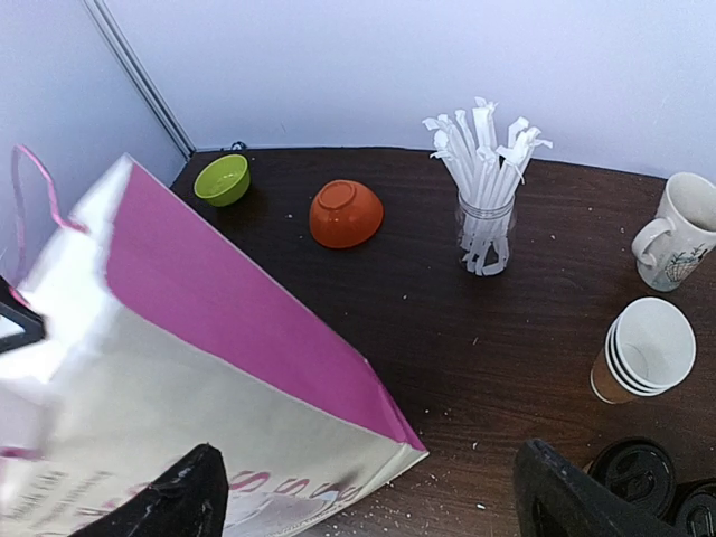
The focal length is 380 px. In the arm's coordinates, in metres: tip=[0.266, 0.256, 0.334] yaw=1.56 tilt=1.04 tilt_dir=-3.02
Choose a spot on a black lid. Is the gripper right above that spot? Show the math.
Black lid: pixel (634, 467)
Spot straight below the gripper: (436, 489)
Offset right in the picture ≈ 0.175 m
Offset up in the picture ≈ -0.015 m (as if seen from straight overhead; perspective puts the point's pixel above the landing spot)
Picture right, in the arm's axes = (cos(yaw), sin(yaw)) = (cos(1.56), sin(1.56)) = (0.011, 1.000)
Picture up, in the arm's axes = (-sin(yaw), cos(yaw)) = (-1.000, 0.011)
Move = offset right × picture right + offset up × picture up = 0.175 × (0.011, 1.000) + (-0.015) × (-1.000, 0.011) = (0.017, 0.175) m
New position = tip + move = (0.266, 0.256) + (0.017, 0.175) = (0.283, 0.431) m
Distance to move = √(0.017² + 0.175²) = 0.176 m
Lined up (within 0.02 m)? 0.176 ≥ 0.02, so no
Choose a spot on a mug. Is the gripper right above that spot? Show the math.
Mug: pixel (677, 239)
Spot straight below the gripper: (436, 489)
Offset right in the picture ≈ 0.307 m
Offset up in the picture ≈ 0.196 m
Picture right, in the arm's axes = (cos(yaw), sin(yaw)) = (cos(1.56), sin(1.56)) = (0.011, 1.000)
Picture up, in the arm's axes = (-sin(yaw), cos(yaw)) = (-1.000, 0.011)
Move = offset right × picture right + offset up × picture up = 0.307 × (0.011, 1.000) + 0.196 × (-1.000, 0.011) = (-0.193, 0.309) m
New position = tip + move = (0.266, 0.256) + (-0.193, 0.309) = (0.073, 0.565) m
Distance to move = √((-0.193)² + 0.309²) = 0.364 m
Lined up (within 0.02 m)? 0.364 ≥ 0.02, so no
